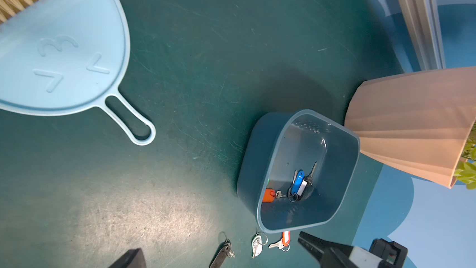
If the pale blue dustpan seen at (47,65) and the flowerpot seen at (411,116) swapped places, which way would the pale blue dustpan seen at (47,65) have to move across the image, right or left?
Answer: right
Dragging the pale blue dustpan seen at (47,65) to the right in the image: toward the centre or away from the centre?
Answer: toward the centre
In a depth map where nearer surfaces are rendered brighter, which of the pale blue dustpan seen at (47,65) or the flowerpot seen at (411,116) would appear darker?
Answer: the flowerpot
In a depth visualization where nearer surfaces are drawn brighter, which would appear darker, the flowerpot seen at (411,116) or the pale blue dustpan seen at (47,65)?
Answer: the flowerpot
